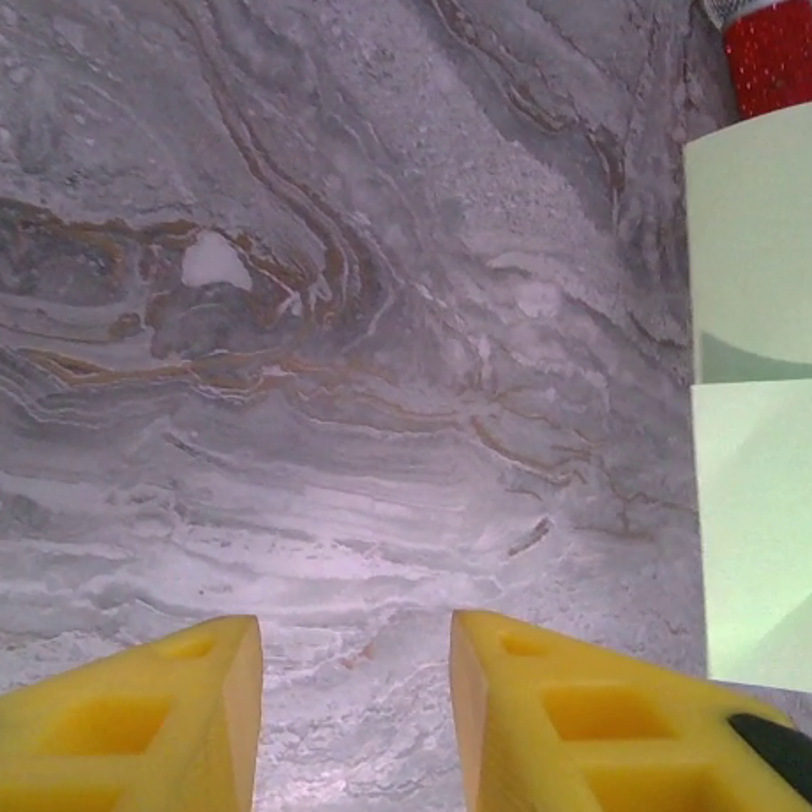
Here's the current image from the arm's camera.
1. left or right of the gripper, the red glittery tube seen at 775,53?
Right.
2. left or right for the green sheet seen at 795,186
Right.
3. Which way, up or down in its own camera frame, should the end effector shift to point directly at the red glittery tube seen at 775,53?
Up.
4. Teleop question: on the wrist feed, do I drive up or down to aim at the green sheet seen at 795,186?
Up.
5. Distance from the jaw tips to the red glittery tube seen at 775,53 along the approach axis?
12 in.
6. Would the green sheet seen at 795,186 remain out ahead of the end effector after it moves 9 in forward? Return a boolean.
False
